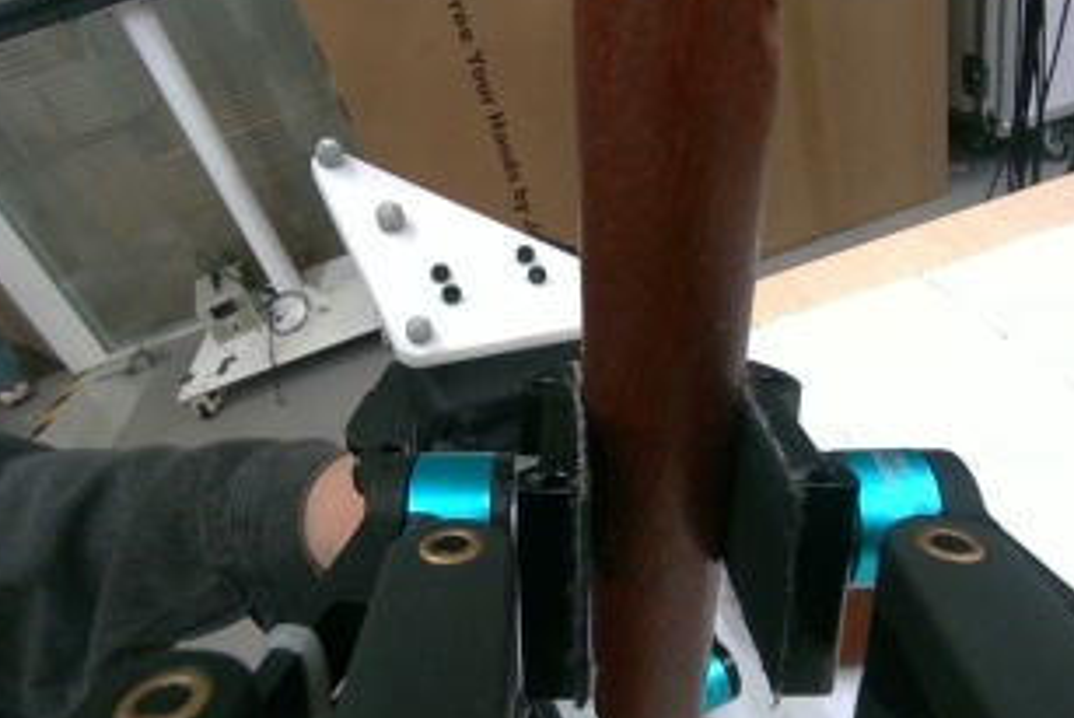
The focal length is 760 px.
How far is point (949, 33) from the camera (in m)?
1.94
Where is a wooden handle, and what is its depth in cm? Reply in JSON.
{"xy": [673, 327], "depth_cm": 8.4}
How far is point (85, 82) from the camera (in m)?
2.20
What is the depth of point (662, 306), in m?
0.08
